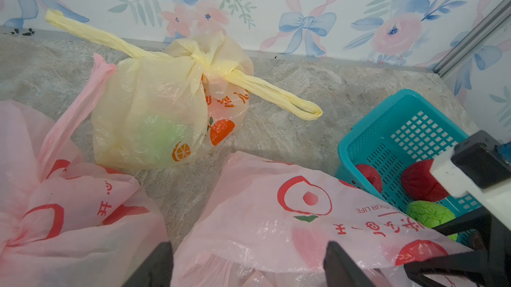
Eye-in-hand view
Is the green fruit located at x=430, y=213 on the left or right of the gripper as seen in the photo?
a) left b) right
Answer: b)
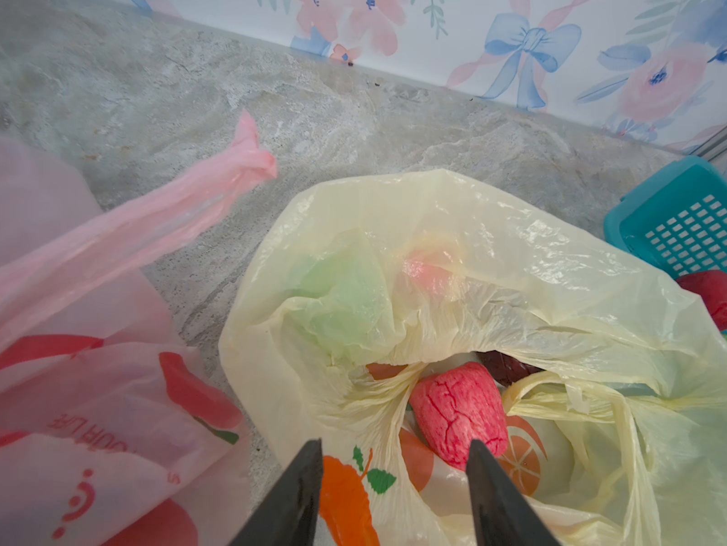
Is the yellow bag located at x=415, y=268 on the left or right of the gripper as seen in the photo?
a) right b) left
Answer: a)
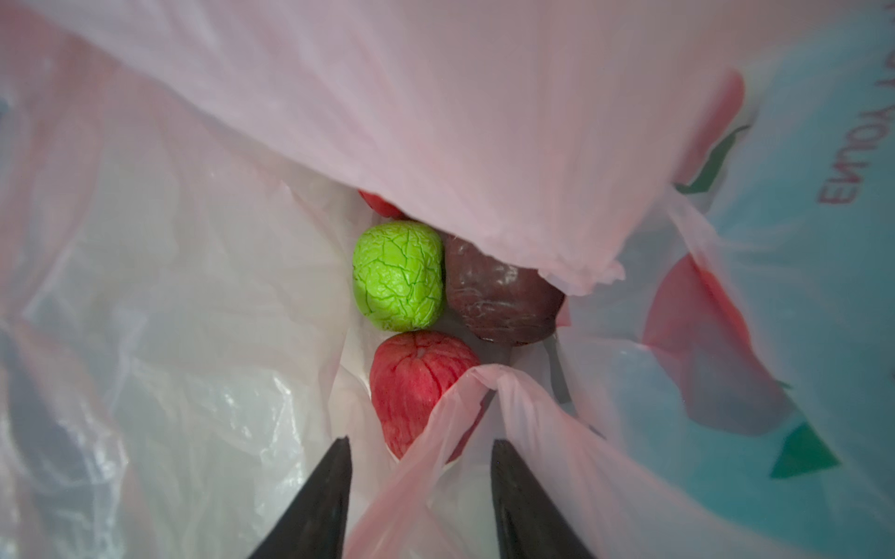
Is the green fruit on the left or right of the gripper as seen in the photo?
a) left b) right
Answer: a)
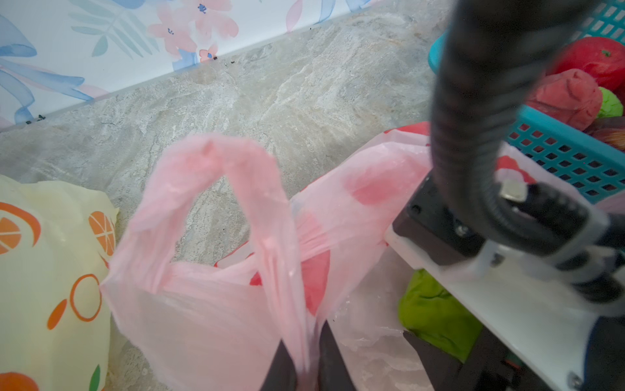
Is the plastic bag located at x=57, y=217 on the left or right of the gripper as seen in the photo?
a) right b) left
Answer: b)
